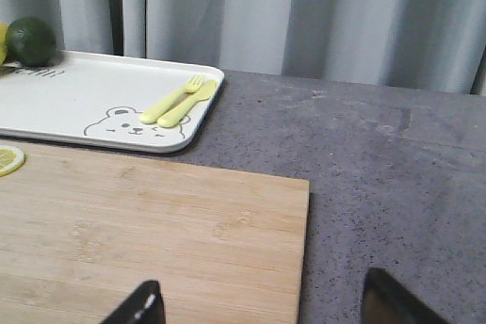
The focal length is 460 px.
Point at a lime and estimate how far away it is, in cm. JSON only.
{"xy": [29, 38], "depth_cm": 64.6}
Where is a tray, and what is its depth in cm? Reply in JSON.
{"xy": [88, 99], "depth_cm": 60.0}
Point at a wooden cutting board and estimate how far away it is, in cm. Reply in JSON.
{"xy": [63, 234], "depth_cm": 35.8}
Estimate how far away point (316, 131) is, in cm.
57.6
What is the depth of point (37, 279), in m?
0.32
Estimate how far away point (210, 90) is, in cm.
63.7
